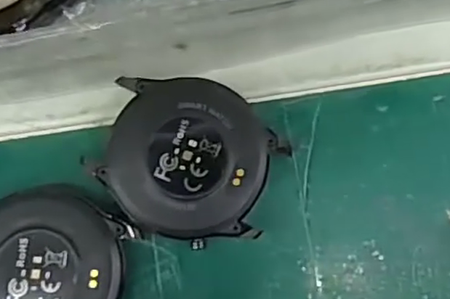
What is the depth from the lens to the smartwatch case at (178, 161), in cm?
16.2
